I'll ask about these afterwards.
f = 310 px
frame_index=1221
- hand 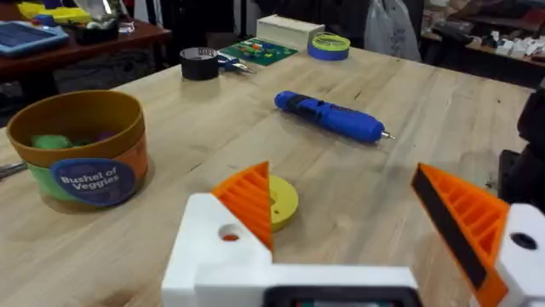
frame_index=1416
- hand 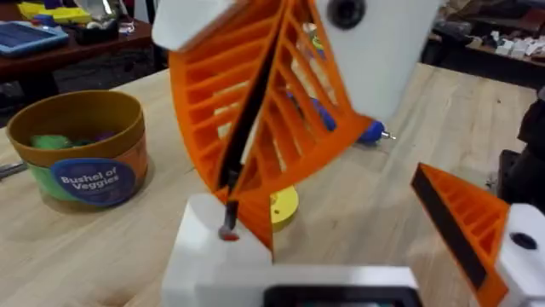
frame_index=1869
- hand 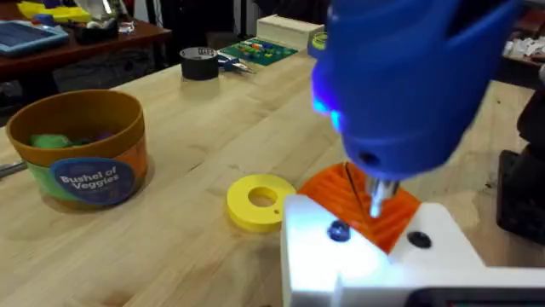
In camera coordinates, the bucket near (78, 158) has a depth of 31.7 cm.
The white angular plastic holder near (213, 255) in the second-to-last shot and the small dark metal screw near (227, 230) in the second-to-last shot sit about 1.6 cm from each other.
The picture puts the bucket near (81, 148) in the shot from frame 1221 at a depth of 31.3 cm.
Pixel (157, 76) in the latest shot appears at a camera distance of 71.9 cm.
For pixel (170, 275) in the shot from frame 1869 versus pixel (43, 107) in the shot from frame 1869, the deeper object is pixel (43, 107) in the shot from frame 1869.
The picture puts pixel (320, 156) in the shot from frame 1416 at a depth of 12.1 cm.
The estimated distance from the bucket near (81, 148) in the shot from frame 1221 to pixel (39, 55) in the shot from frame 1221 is 108.4 cm.
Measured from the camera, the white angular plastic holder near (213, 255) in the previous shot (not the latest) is 11.8 cm away.
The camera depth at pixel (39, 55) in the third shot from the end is 111.3 cm.
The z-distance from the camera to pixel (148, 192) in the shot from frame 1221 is 41.0 cm.
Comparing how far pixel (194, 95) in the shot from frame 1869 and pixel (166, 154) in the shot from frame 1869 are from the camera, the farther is pixel (194, 95) in the shot from frame 1869.
